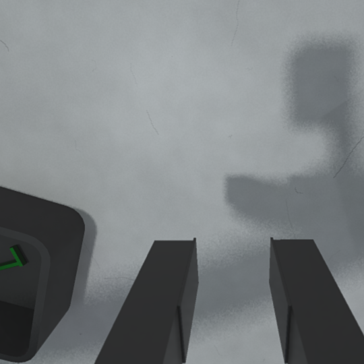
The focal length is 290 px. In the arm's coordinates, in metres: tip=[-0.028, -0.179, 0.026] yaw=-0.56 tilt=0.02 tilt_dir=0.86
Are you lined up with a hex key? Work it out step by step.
Hex key: at (9, 264)
Going straight down, the gripper lands at: (232, 183)
Offset right in the picture: about -0.160 m
Offset up in the picture: about -0.057 m
Picture right, in the arm's axes = (cos(yaw), sin(yaw)) = (cos(-0.56), sin(-0.56)) = (0.847, -0.531)
Picture up, in the arm's axes = (-sin(yaw), cos(yaw)) = (0.531, 0.847)
Move = offset right * picture right + offset up * picture up = -0.160 * (0.847, -0.531) + (-0.057) * (0.531, 0.847) = (-0.166, 0.037) m
Target = tip + move = (-0.028, -0.179) + (-0.166, 0.037) = (-0.194, -0.142) m
Distance to move = sqrt((-0.166)^2 + 0.037^2) = 0.170 m
Lined up (within 0.02 m)? 0.170 >= 0.02, so no
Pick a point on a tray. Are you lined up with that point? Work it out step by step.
Tray: at (21, 282)
Going straight down, the gripper lands at: (232, 183)
Offset right in the picture: about -0.159 m
Offset up in the picture: about -0.076 m
Picture right, in the arm's axes = (cos(yaw), sin(yaw)) = (cos(-0.56), sin(-0.56)) = (0.847, -0.531)
Picture up, in the arm's axes = (-sin(yaw), cos(yaw)) = (0.531, 0.847)
Move = offset right * picture right + offset up * picture up = -0.159 * (0.847, -0.531) + (-0.076) * (0.531, 0.847) = (-0.175, 0.020) m
Target = tip + move = (-0.028, -0.179) + (-0.175, 0.020) = (-0.203, -0.159) m
Distance to move = sqrt((-0.175)^2 + 0.020^2) = 0.176 m
Lined up (within 0.02 m)? 0.176 >= 0.02, so no
